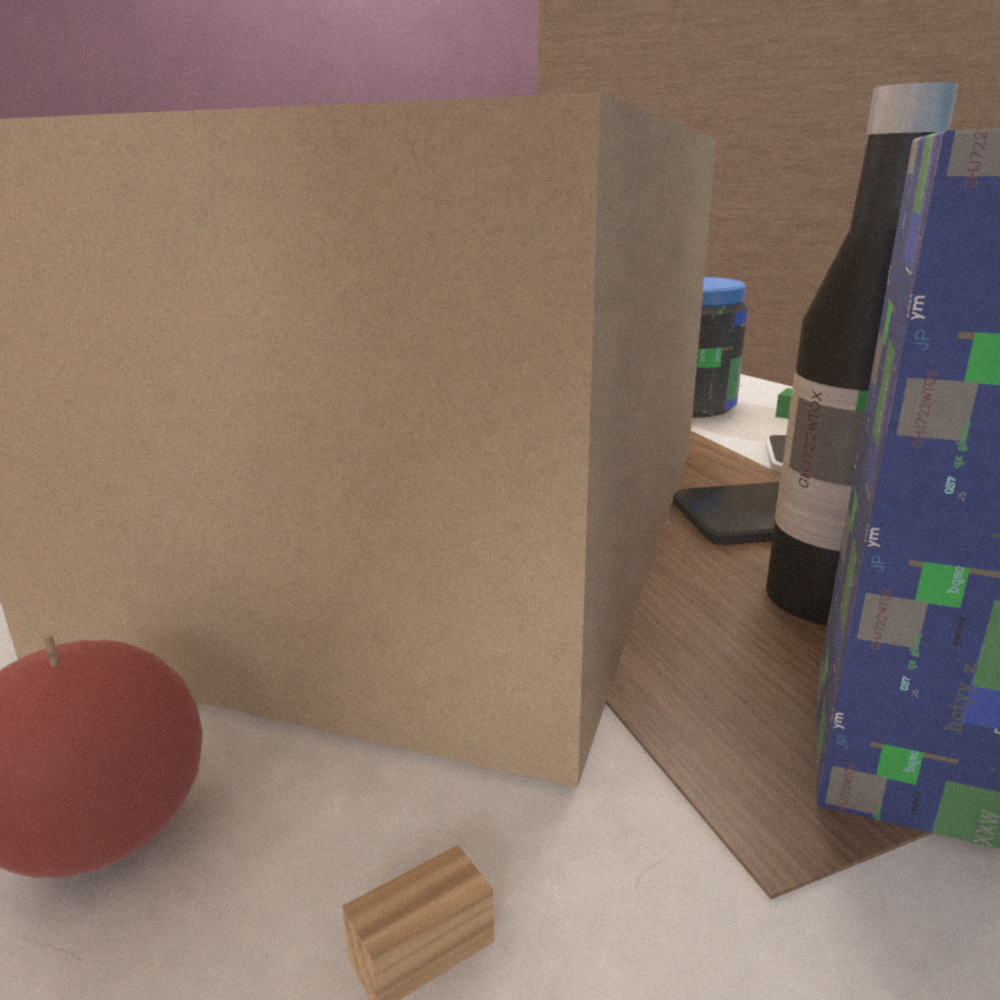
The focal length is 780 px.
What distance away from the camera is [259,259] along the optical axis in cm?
23.9

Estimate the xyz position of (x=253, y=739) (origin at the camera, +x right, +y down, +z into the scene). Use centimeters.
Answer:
(-9.7, 9.4, 30.6)

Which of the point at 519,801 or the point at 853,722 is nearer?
the point at 853,722

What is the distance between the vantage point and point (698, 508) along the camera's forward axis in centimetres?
48.2

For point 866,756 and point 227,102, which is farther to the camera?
point 227,102

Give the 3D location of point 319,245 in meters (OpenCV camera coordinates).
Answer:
(-0.053, -0.075, 0.231)

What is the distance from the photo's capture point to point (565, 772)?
27.7 centimetres

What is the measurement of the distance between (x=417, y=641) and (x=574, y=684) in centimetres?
5.7

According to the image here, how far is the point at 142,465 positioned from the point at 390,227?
5.32 inches

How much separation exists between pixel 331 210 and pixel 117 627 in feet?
0.660

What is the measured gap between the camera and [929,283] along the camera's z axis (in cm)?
19.8

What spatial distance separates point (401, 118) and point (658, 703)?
0.235 m

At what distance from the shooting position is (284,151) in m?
0.223

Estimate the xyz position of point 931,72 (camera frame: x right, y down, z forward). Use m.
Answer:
(1.762, -1.746, 3.184)

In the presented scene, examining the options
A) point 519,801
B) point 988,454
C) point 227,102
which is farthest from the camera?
point 227,102

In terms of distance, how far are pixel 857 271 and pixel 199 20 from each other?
753 mm

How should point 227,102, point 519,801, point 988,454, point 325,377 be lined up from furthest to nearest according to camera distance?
point 227,102, point 519,801, point 325,377, point 988,454

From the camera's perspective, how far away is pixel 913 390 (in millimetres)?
209

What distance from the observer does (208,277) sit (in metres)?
0.247

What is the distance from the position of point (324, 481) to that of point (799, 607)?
0.793ft

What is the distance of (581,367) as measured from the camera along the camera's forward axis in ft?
0.719

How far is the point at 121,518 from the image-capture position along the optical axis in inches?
11.78
